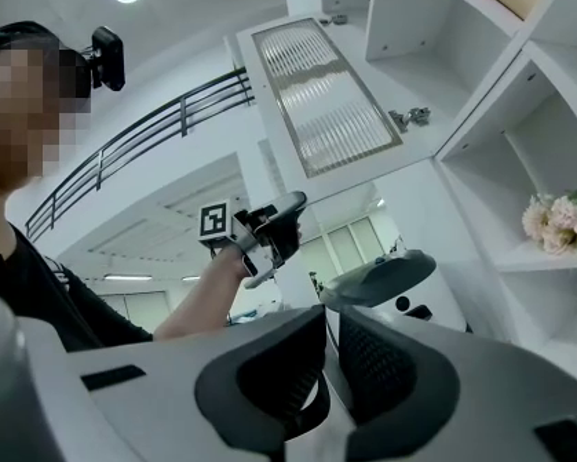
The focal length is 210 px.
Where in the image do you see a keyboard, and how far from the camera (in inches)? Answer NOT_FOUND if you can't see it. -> NOT_FOUND
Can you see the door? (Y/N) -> Y
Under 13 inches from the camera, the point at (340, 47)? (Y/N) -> N
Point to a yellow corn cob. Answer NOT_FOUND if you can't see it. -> NOT_FOUND
